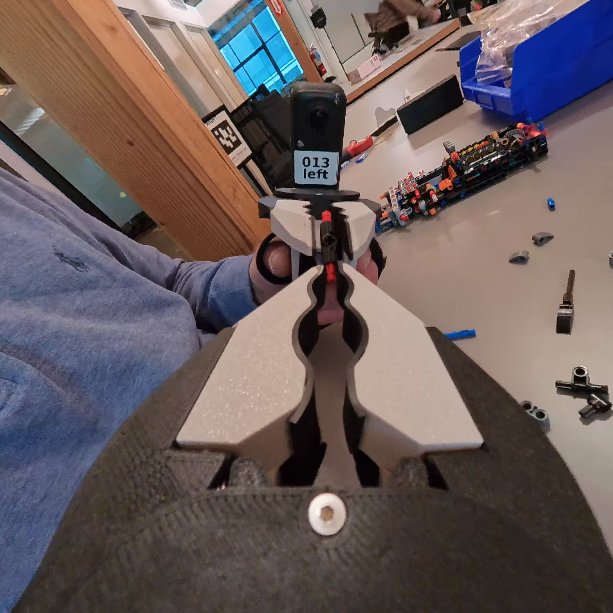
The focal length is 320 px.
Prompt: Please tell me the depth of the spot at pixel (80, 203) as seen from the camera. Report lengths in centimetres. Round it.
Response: Roughly 66 centimetres.

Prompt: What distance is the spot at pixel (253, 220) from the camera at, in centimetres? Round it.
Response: About 76 centimetres.

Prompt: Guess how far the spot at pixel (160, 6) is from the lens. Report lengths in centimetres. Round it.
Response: It's 403 centimetres away.

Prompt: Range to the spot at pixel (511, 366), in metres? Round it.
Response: 0.21 metres.

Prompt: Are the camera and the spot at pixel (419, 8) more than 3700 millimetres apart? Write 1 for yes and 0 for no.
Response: 0

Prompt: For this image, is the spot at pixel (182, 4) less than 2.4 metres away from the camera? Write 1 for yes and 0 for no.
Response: 0

